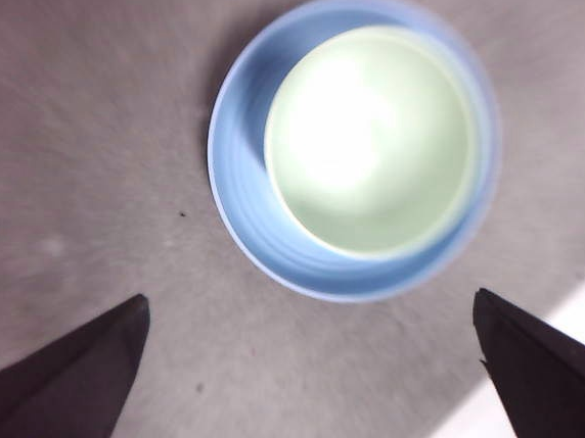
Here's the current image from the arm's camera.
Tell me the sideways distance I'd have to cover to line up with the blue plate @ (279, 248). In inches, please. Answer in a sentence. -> Centering the tool tip on the blue plate calls for a sideways translation of 1.0 inches left.
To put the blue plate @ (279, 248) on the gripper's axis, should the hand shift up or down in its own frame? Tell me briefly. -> You'd move down.
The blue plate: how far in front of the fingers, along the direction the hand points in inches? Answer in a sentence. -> Along the gripper's pointing direction, the blue plate lies ahead of the fingertips by 7.2 inches.
